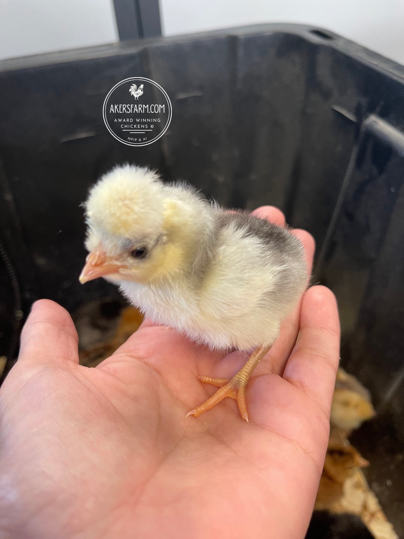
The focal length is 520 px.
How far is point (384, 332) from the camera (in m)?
0.213
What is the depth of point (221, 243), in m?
0.158
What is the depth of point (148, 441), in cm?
15.0
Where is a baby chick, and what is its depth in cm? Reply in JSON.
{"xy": [194, 265], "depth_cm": 15.1}
